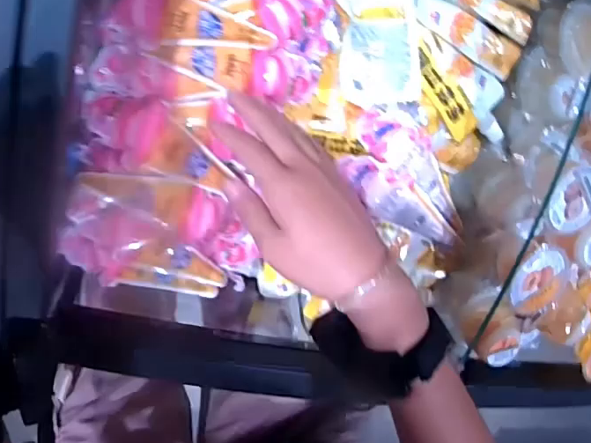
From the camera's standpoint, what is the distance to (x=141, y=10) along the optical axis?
0.390 m

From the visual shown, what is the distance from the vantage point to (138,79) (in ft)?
1.418

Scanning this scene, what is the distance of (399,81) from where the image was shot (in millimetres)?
440

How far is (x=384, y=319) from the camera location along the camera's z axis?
0.324 meters

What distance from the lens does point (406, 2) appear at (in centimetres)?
41.4

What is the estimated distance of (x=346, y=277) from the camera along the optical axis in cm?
33.0
